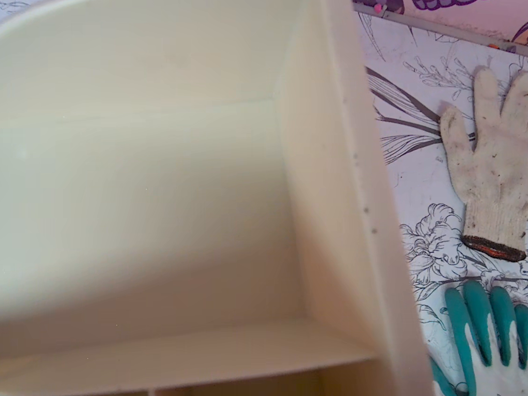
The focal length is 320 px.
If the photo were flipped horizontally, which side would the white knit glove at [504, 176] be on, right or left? Left
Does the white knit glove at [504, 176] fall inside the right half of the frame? Yes
